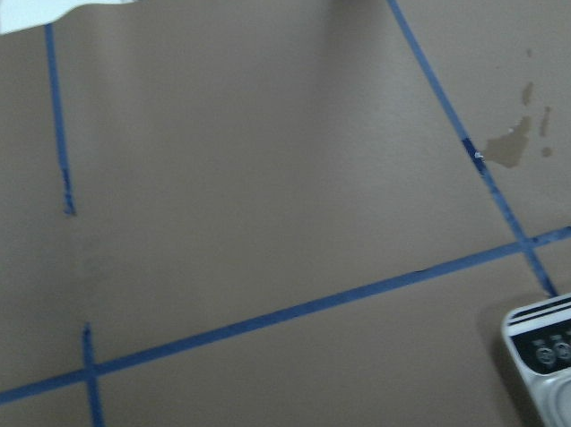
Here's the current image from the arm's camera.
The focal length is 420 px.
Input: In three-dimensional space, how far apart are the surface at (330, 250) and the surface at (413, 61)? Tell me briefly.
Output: Looks like 0.233 m.
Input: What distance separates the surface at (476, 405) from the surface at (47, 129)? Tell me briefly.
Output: Roughly 0.466 m in a straight line.
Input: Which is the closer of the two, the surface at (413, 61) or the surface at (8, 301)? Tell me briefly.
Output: The surface at (8, 301) is in front.
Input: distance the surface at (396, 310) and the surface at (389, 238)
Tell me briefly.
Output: Straight line: 0.064 m.
